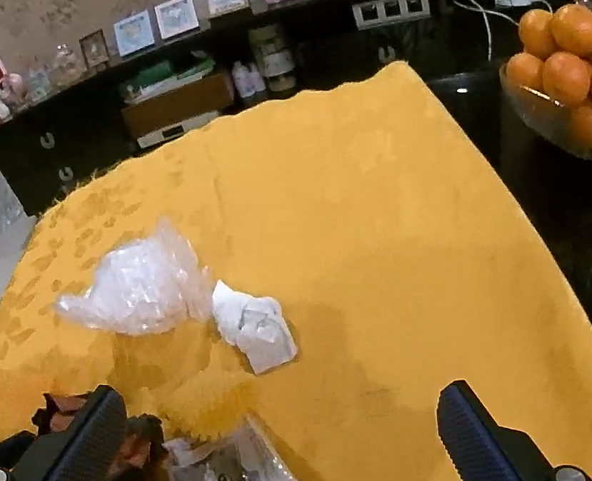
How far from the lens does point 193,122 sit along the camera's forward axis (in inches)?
54.12

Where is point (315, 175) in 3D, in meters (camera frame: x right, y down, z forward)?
(0.019, -0.063, 0.430)

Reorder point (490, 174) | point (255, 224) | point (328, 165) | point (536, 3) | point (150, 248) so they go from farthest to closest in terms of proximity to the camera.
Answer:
1. point (536, 3)
2. point (328, 165)
3. point (255, 224)
4. point (490, 174)
5. point (150, 248)

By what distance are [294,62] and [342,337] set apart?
1.285 m

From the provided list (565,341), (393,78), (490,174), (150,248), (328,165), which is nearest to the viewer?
(565,341)

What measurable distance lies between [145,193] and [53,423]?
0.352m

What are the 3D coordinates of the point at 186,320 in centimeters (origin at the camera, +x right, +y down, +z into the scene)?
(-8.1, 5.8, 31.6)

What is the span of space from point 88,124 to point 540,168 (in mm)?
1314

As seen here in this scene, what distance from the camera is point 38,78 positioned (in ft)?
4.111

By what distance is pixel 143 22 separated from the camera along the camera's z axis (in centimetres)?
119.6

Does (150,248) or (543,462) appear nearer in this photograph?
(543,462)

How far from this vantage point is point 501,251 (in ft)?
0.920

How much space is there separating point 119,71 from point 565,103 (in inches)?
50.50

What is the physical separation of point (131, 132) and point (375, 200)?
119.8 centimetres

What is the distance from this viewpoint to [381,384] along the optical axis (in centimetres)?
23.5

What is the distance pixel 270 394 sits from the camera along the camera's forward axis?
0.820ft

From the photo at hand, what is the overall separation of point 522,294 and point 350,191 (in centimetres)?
18.8

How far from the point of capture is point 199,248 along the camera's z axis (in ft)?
1.265

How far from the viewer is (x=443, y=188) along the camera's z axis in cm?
35.8

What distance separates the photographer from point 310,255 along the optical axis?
0.339 m

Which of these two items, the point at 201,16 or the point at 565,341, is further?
the point at 201,16

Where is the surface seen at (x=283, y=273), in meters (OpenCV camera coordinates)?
(-0.010, 0.025, 0.330)

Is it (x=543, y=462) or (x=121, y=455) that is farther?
(x=121, y=455)
